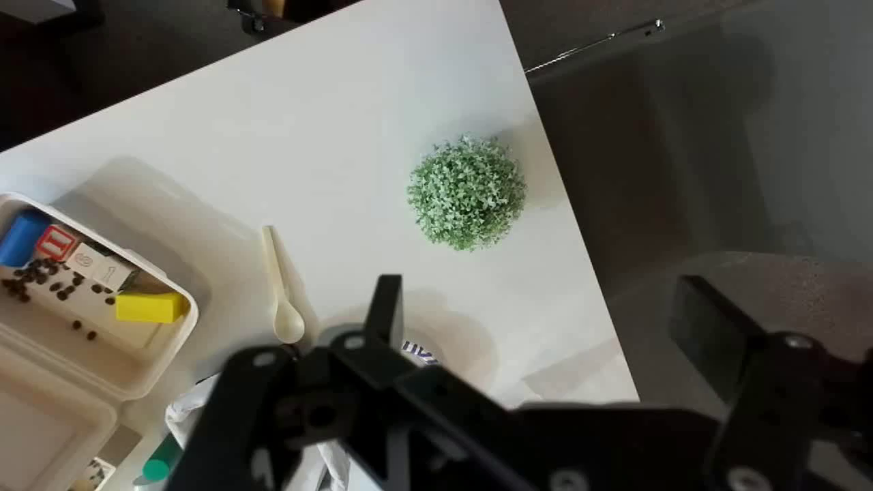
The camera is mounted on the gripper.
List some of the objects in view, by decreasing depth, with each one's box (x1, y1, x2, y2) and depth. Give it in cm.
1. white plastic spoon: [262, 226, 305, 343]; 61.6 cm
2. yellow block: [115, 293, 186, 323]; 57.3 cm
3. white takeout container: [0, 192, 199, 491]; 57.0 cm
4. white block: [90, 257, 134, 292]; 56.0 cm
5. white block: [65, 243, 108, 278]; 55.4 cm
6. blue block: [0, 209, 51, 267]; 54.6 cm
7. green potted plant: [407, 135, 527, 251]; 49.0 cm

